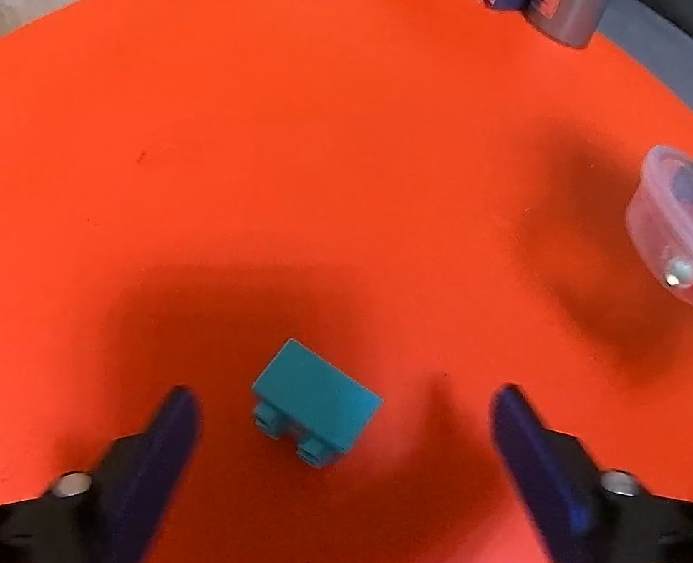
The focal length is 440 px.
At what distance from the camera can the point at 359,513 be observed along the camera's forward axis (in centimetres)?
12.8

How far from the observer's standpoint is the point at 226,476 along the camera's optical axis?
12.8cm

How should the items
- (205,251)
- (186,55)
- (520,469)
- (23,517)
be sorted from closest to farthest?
(23,517), (520,469), (205,251), (186,55)

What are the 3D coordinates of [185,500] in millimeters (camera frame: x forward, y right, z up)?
(122, -52, -70)

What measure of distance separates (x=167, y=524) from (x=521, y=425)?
0.362ft

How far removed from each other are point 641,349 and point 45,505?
0.734ft

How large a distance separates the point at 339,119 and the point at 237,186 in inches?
2.67

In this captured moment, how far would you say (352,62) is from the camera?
0.246m

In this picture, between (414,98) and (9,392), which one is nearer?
(9,392)

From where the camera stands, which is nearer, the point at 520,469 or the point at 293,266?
the point at 520,469

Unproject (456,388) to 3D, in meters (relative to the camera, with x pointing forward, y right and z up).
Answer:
(0.153, 0.040, -0.039)

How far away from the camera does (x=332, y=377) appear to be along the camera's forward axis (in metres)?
0.118

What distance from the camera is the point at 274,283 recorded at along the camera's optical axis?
16.5 cm

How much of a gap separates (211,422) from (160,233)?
0.081 metres

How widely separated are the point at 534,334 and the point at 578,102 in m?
0.201

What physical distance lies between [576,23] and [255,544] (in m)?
0.420

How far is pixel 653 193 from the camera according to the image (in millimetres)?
106

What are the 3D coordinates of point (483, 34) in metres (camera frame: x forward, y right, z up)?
(0.295, 0.108, 0.194)

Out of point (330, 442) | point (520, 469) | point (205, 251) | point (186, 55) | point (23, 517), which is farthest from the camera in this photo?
point (186, 55)

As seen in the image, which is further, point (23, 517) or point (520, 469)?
point (520, 469)

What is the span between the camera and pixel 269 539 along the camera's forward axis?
12.0cm

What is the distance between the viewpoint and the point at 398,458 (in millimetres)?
139

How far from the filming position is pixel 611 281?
0.617ft
